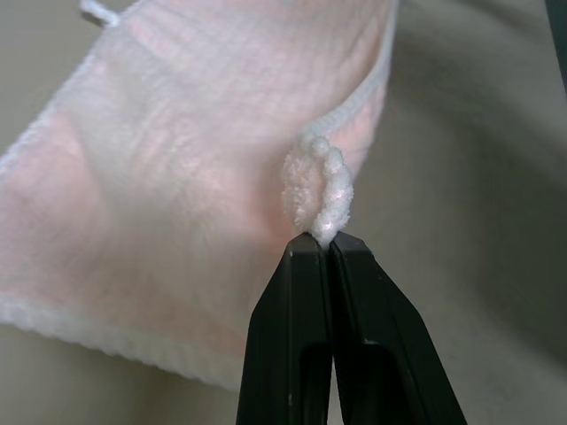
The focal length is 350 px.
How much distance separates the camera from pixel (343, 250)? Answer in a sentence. It's roughly 7.7 centimeters from the lens.
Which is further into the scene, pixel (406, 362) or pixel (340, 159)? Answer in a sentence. I think pixel (340, 159).
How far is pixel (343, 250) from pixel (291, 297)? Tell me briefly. Around 1.9 centimeters, point to point.
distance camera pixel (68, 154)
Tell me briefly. Estimated at 16.7 centimeters.
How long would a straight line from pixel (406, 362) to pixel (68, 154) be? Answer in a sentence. My estimate is 17.4 centimeters.
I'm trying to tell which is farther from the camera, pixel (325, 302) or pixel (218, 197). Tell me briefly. Pixel (218, 197).
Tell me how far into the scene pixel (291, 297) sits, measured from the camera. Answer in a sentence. Pixel (291, 297) sits about 6.5 centimeters away.
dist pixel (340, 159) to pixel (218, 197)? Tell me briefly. Approximately 6.1 centimeters.
